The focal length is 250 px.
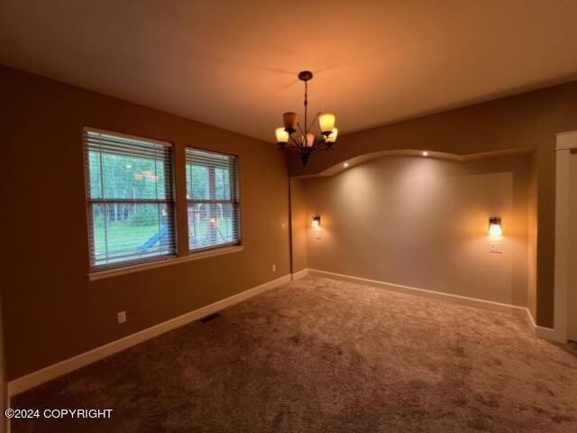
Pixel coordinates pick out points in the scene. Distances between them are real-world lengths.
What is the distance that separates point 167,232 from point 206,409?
1980 millimetres

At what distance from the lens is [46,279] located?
7.21ft

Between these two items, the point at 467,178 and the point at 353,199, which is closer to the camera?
the point at 467,178

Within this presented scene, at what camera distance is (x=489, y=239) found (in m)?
3.30

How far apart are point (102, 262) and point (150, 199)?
0.81 meters

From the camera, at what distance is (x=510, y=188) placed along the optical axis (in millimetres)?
3135

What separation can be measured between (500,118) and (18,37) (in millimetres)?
4327

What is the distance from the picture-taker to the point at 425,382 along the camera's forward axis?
2.06 metres

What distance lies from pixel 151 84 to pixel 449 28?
2441 mm

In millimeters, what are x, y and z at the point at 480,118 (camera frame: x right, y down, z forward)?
(2238, -1142, 2951)

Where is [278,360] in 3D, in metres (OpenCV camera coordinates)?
(-0.10, 1.36, 2.40)

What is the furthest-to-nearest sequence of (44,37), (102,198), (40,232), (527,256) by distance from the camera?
(527,256)
(102,198)
(40,232)
(44,37)

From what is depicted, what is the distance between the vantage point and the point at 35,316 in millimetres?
2146

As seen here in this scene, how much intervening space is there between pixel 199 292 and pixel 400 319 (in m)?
2.62

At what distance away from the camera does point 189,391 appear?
79.7 inches

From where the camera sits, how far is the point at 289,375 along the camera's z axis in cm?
218

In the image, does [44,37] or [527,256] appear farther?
[527,256]

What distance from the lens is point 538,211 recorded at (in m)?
2.61

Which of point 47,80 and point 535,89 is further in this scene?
point 535,89

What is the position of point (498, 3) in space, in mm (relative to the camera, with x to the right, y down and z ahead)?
(1234, -1255, 1487)

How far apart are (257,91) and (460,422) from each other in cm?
312

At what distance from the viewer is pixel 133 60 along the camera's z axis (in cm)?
199

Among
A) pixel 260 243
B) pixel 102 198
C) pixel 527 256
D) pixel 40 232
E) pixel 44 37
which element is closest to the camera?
pixel 44 37
